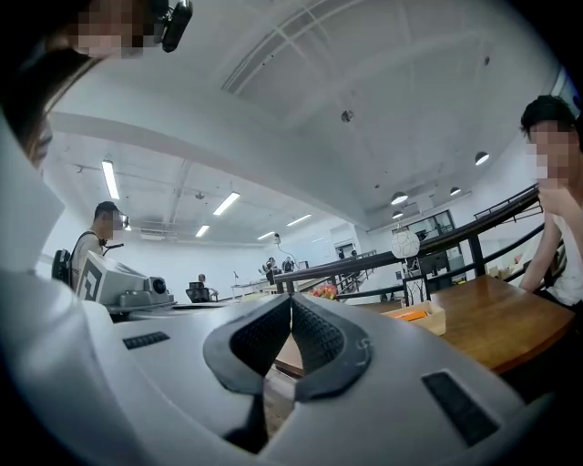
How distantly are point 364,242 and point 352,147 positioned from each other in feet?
12.896

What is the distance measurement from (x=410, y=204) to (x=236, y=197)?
6712 mm

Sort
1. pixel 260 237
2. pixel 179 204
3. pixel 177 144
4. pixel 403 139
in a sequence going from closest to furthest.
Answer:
pixel 177 144 < pixel 403 139 < pixel 179 204 < pixel 260 237

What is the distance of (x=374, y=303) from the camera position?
688 mm

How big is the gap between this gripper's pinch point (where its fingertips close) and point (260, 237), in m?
6.278

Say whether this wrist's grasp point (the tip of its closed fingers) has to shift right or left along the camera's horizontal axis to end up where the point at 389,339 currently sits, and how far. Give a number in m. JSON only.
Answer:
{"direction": "right", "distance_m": 0.050}

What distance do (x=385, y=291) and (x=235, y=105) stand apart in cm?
274.6

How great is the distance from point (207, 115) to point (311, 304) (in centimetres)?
200.6

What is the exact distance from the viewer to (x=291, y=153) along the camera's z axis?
7.438 ft

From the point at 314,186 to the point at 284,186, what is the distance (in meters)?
0.813

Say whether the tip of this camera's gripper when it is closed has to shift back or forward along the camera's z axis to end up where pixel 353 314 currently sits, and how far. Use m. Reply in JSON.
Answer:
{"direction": "back", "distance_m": 0.035}

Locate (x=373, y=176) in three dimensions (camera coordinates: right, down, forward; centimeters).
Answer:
(252.4, -164.9, 377.7)

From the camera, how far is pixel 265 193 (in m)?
4.121

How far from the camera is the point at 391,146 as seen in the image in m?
2.788

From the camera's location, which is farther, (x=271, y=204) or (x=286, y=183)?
(x=271, y=204)

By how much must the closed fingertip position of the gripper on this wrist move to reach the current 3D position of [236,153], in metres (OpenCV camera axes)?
(-0.634, -0.918, 1.290)

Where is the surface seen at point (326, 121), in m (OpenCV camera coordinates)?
(0.649, -2.064, 2.213)

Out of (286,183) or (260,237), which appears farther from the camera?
(260,237)

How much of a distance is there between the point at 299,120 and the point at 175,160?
2.608 m

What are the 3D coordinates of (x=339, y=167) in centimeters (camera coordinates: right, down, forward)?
(123.8, -165.1, 338.3)

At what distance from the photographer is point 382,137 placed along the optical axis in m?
2.553

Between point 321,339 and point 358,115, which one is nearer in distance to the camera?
point 321,339

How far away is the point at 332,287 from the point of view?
0.693 m

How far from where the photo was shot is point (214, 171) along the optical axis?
290.3cm

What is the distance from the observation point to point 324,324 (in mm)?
67

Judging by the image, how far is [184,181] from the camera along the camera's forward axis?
2752mm

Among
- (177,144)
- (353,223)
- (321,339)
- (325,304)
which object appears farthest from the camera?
(353,223)
